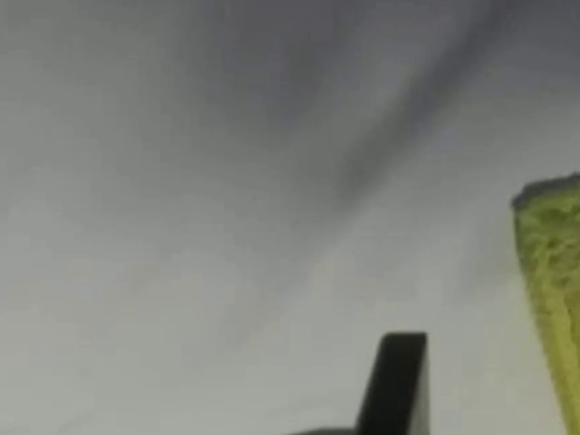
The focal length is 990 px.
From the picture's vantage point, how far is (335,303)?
0.193m

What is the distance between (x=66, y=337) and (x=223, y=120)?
0.178 feet

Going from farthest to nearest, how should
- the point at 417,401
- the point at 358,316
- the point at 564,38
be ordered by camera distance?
the point at 358,316 > the point at 564,38 > the point at 417,401

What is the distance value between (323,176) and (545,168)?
4.0 cm

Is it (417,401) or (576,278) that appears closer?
(417,401)

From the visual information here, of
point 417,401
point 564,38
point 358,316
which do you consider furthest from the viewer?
point 358,316

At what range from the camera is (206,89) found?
17.6 centimetres

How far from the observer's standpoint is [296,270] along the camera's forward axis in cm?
19.1

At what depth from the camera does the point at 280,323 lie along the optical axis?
0.196 meters

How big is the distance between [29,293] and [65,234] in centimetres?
1.5

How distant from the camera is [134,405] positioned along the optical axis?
20.6cm

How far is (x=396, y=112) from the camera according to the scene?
17.5 centimetres

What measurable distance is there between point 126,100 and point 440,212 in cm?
5.8

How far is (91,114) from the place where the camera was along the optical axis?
18.0cm

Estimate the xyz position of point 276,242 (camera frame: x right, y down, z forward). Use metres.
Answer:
(-0.002, 0.005, 0.188)

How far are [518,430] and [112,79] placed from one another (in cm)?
10.5

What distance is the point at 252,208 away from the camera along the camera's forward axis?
18.6 cm

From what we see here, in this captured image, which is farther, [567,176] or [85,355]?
[85,355]

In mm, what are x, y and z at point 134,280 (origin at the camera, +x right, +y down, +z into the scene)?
(-28, 12, 195)

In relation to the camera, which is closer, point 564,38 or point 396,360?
point 396,360

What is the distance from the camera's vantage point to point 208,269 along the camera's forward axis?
7.56 inches

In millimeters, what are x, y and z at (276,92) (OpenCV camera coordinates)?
(-2, -22, 176)
